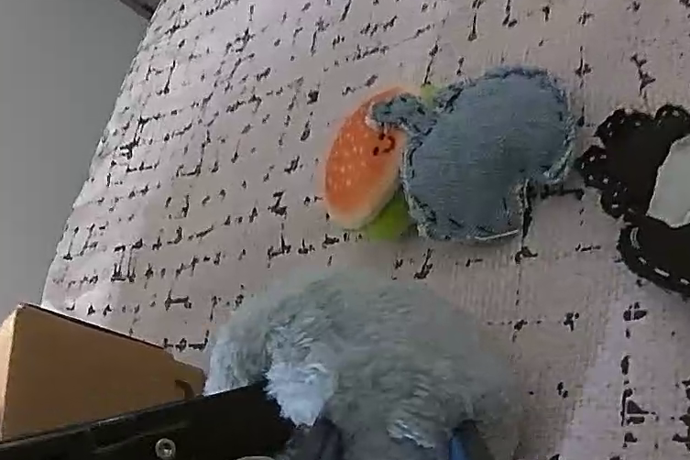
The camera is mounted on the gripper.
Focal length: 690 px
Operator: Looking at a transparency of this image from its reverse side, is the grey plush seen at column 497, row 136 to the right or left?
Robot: Left.
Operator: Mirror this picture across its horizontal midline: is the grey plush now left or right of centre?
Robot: Right.
